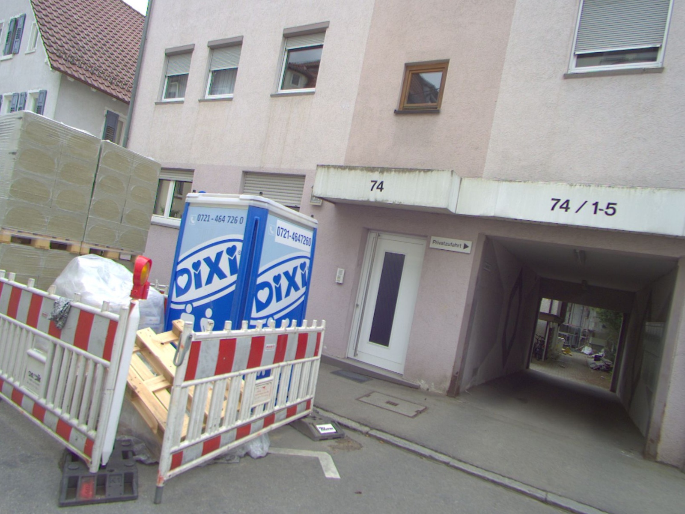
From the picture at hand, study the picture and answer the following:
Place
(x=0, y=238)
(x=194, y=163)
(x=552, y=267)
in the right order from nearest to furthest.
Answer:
(x=0, y=238)
(x=194, y=163)
(x=552, y=267)

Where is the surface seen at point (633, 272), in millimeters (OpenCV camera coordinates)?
(5494, 284, 8057)

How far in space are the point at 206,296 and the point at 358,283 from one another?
3305mm

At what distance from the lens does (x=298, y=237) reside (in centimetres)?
478

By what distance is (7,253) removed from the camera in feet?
14.2

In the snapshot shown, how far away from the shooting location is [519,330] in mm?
11050

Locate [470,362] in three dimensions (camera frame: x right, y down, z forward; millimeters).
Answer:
(2056, 1630, 6791)

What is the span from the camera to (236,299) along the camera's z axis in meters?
4.18

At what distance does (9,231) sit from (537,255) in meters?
8.40

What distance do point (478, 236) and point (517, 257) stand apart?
11.7ft

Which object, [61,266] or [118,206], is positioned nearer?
[61,266]

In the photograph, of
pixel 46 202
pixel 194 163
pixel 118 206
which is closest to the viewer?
pixel 46 202

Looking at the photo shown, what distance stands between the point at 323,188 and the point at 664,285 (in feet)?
20.1

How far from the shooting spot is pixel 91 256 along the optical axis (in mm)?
5072

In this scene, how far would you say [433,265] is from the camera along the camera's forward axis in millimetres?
6437

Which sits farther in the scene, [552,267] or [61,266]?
[552,267]

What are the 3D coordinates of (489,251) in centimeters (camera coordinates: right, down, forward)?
(236, -8, 684)

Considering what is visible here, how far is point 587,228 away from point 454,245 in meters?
1.70

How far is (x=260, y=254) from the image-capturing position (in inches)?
167

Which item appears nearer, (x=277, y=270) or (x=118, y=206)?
(x=277, y=270)

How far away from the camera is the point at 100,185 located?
510cm

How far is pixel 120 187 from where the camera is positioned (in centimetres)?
530

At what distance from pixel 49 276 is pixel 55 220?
60cm
